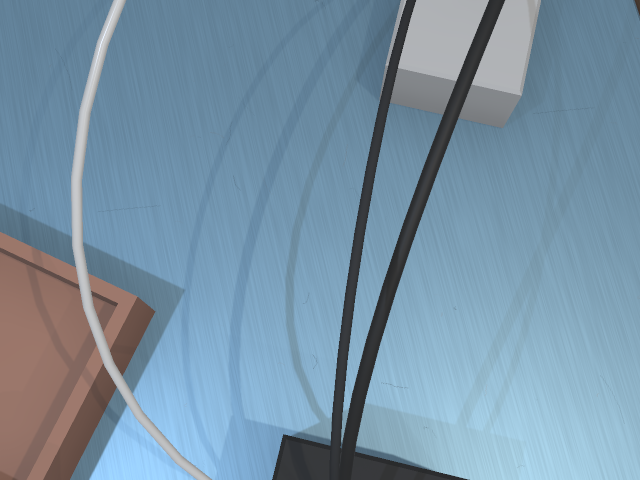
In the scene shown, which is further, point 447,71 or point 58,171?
point 58,171

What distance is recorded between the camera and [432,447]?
1.734ft

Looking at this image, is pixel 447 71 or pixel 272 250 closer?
pixel 447 71

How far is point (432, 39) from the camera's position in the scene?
1.708 feet

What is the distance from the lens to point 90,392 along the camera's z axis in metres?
0.484

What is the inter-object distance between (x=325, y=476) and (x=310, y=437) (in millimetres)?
111

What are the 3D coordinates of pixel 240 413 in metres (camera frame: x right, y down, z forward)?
(-0.046, 0.100, 0.533)

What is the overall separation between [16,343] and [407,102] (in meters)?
0.273

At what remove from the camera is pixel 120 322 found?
1.600 feet

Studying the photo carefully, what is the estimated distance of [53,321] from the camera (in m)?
0.541

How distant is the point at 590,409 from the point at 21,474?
1.072ft

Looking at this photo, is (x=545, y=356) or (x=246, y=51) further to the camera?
(x=246, y=51)

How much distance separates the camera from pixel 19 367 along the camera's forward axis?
535 mm

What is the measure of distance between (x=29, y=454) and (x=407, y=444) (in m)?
0.215

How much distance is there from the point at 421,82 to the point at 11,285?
0.268m

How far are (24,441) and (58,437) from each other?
6.3 centimetres

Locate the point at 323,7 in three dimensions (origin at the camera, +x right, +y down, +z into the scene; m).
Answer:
(0.002, -0.148, 0.588)

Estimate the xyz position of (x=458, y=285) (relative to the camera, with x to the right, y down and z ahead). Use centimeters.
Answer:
(8.2, 2.7, 54.9)

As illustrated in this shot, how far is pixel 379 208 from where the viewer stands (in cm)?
55.9

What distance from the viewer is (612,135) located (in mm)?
570

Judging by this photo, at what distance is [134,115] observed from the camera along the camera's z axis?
0.572 metres
